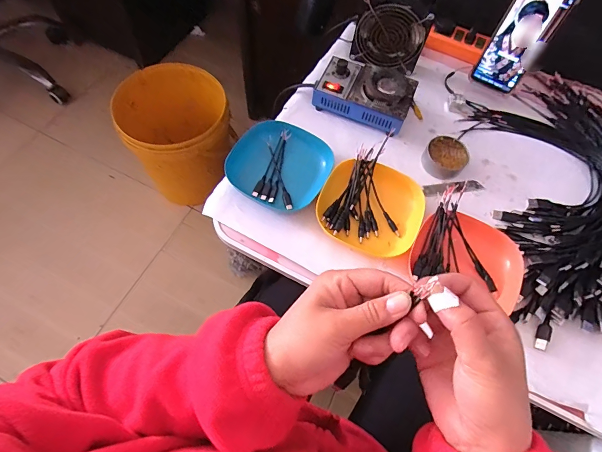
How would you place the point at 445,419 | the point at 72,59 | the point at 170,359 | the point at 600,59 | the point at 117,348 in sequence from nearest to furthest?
1. the point at 445,419
2. the point at 170,359
3. the point at 117,348
4. the point at 600,59
5. the point at 72,59

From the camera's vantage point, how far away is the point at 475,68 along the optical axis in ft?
2.03

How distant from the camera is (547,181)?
56.3cm

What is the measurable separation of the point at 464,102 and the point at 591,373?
43.4cm

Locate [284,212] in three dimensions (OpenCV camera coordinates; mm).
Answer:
(-22, -20, 508)

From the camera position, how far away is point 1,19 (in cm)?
145.3

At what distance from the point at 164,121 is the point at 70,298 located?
560 millimetres

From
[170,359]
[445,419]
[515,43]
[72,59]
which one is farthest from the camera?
[72,59]

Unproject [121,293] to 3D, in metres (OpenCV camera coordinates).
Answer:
(-0.487, 0.182, 0.979)

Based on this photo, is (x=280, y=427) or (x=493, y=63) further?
(x=493, y=63)

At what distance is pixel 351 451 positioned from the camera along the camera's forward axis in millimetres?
416

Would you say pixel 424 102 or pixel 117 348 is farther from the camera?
pixel 424 102

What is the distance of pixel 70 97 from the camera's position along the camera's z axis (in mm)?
1250

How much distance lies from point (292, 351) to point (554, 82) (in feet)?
2.31

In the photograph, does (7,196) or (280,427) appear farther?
(7,196)

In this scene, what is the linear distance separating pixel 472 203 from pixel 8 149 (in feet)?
4.49

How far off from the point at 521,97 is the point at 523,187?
0.18m

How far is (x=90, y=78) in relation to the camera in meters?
1.28

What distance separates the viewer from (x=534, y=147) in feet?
1.94

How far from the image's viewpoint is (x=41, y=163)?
1184 mm

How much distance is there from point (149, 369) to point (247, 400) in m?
0.09

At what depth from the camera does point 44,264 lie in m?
1.03

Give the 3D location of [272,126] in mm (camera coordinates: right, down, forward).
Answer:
(-43, -152, 548)
